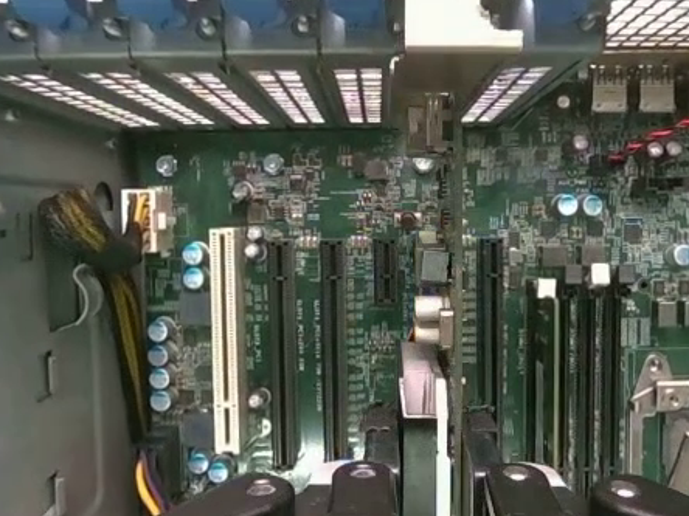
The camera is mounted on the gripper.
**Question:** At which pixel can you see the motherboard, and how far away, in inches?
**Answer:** column 287, row 192, 10 inches

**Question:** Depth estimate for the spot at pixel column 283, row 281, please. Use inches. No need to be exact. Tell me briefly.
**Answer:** 10 inches.

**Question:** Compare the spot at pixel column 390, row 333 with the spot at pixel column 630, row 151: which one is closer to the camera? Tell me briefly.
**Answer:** The spot at pixel column 630, row 151 sits closer.

